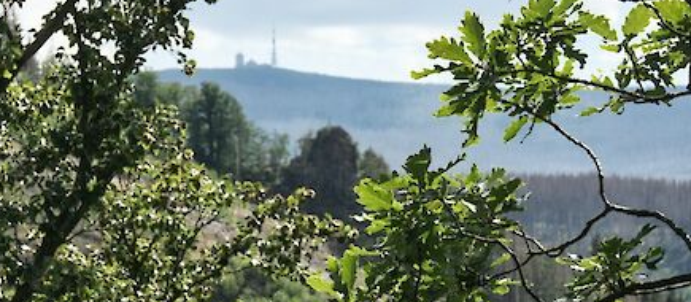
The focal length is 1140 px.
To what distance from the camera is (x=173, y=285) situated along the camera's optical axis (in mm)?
18853

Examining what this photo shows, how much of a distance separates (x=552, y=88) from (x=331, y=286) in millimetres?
1597

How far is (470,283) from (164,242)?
48.3ft

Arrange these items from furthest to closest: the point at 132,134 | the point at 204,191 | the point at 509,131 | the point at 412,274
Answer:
the point at 204,191 > the point at 132,134 > the point at 509,131 > the point at 412,274

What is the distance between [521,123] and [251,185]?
13.9 metres

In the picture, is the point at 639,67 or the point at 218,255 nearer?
the point at 639,67

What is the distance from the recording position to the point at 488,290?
534 cm

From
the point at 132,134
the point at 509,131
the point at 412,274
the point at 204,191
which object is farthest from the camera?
the point at 204,191

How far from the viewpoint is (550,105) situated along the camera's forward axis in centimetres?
569

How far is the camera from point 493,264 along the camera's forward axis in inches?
204

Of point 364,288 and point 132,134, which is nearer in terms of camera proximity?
point 364,288

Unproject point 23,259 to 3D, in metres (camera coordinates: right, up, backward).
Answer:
(-4.71, -1.59, -16.47)

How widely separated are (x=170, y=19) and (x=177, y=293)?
4924 millimetres

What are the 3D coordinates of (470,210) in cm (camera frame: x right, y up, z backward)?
(55, -26, -506)

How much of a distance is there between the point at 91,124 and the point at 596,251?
457 inches

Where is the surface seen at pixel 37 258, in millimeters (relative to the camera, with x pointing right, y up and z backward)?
(-4500, -1567, -16462)

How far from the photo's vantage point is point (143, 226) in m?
18.5

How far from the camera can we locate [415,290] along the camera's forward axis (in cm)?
504

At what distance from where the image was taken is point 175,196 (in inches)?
747

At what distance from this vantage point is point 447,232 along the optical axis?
5.14 m

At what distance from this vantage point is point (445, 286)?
5080 mm

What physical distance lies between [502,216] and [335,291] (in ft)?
2.79
